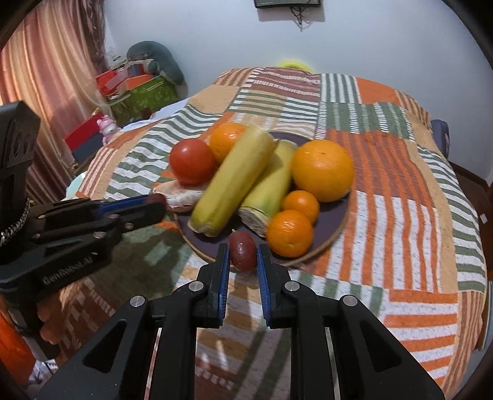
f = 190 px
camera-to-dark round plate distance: 16.2 cm
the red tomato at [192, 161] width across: 4.4 cm
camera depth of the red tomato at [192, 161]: 17.6 cm
